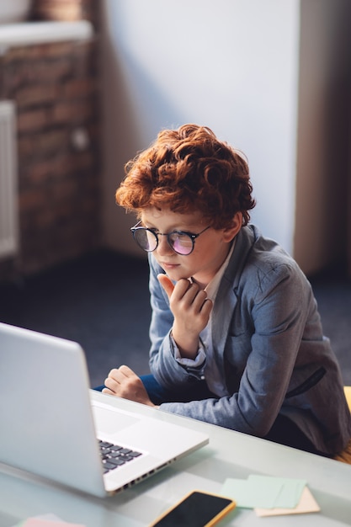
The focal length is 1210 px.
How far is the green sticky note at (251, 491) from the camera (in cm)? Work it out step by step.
Edges: (220, 491), (280, 493)
Real size: about 9.5 cm
Size in pixels = sqrt((280 - 220)^2 + (493 - 491)^2) = 60 px
Distance = focal length * real size / size in pixels = 1210 * 9.5 / 60 = 191.6 cm
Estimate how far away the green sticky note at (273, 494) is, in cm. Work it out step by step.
Edges: (247, 480), (306, 484)
Real size: about 9.6 cm
Size in pixels = sqrt((306 - 247)^2 + (484 - 480)^2) = 59 px
Distance = focal length * real size / size in pixels = 1210 * 9.6 / 59 = 196.9 cm
